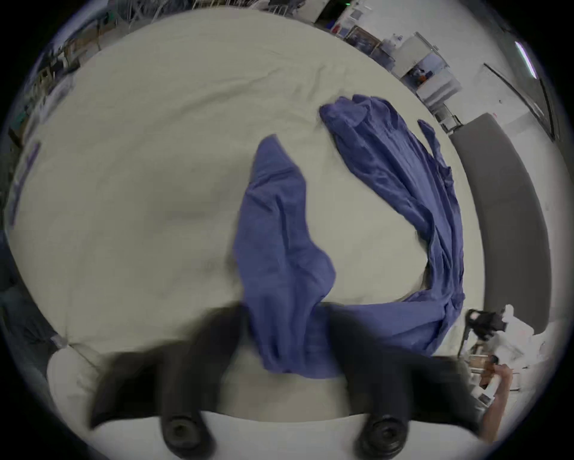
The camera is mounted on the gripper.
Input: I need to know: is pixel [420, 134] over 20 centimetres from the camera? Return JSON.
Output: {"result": true}
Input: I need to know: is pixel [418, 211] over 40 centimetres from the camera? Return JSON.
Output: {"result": false}
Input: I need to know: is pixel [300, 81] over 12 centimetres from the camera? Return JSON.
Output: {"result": true}
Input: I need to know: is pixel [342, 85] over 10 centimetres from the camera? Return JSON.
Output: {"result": true}
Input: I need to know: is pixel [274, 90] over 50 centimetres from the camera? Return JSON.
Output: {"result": false}
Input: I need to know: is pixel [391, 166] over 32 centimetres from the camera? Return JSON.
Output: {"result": false}
